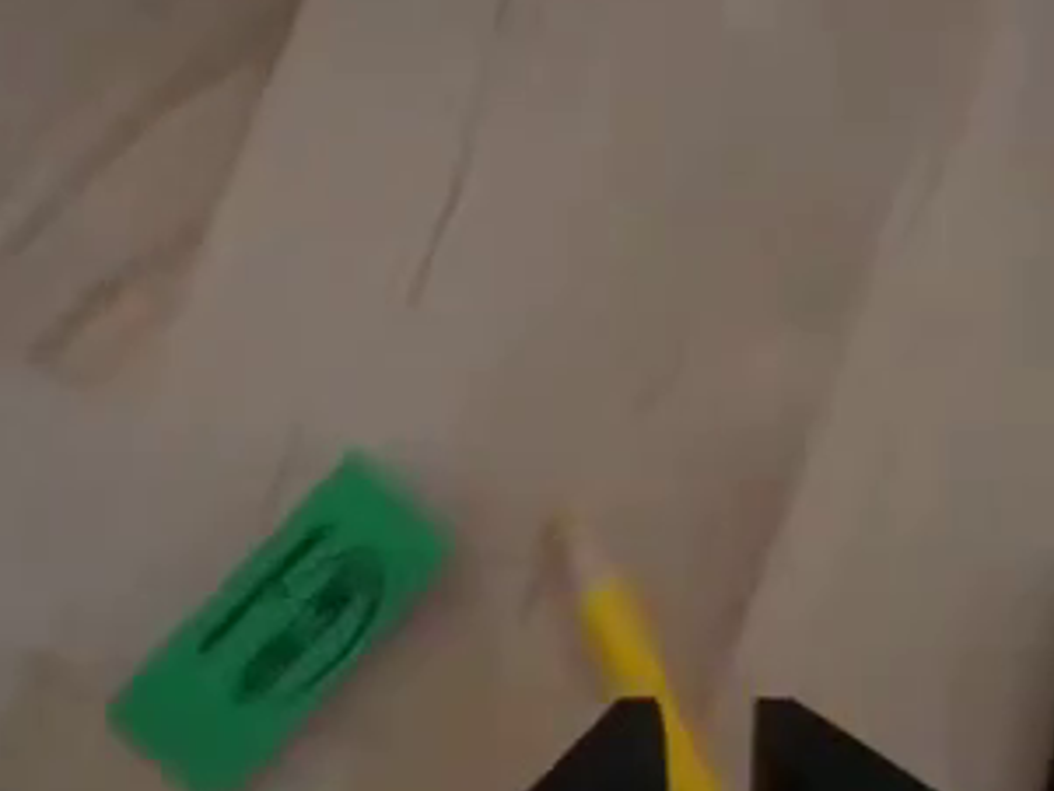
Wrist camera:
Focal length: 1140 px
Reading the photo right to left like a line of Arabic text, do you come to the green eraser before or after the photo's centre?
after
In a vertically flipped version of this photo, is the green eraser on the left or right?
left
